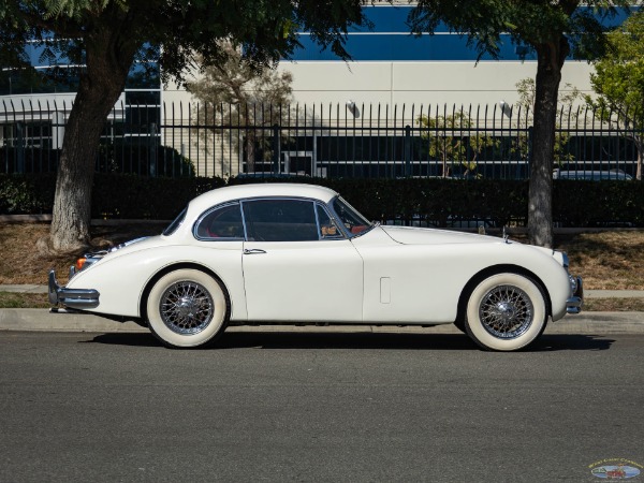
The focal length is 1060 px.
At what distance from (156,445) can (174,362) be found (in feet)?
9.71

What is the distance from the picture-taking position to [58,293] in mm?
9656

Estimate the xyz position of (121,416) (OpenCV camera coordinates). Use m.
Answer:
(-1.30, 1.14, 6.86)

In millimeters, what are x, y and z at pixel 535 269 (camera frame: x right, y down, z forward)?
(1912, 255, 9484)

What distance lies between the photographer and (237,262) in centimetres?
953

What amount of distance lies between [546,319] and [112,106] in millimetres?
8805

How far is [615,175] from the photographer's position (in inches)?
807

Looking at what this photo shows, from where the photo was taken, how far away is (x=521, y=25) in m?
14.4

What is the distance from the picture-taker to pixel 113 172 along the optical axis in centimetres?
1906

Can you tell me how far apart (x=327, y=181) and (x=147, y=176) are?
10.4 ft

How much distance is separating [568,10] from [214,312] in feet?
29.3

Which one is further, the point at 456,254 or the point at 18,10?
the point at 18,10

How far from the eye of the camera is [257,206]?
981cm

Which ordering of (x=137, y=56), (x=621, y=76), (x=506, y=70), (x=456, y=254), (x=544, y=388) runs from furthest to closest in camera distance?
(x=506, y=70) → (x=621, y=76) → (x=137, y=56) → (x=456, y=254) → (x=544, y=388)

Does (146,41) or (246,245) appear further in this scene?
(146,41)

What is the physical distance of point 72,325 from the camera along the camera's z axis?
11281 mm

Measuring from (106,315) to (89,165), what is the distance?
7163 mm

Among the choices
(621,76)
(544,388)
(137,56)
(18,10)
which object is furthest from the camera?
(621,76)

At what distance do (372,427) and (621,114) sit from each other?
2852cm

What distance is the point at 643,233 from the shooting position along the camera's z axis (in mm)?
18141

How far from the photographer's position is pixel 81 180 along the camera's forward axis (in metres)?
16.3

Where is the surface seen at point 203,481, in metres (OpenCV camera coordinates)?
(-0.61, 1.23, 5.40)

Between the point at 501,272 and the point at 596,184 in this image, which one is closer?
the point at 501,272
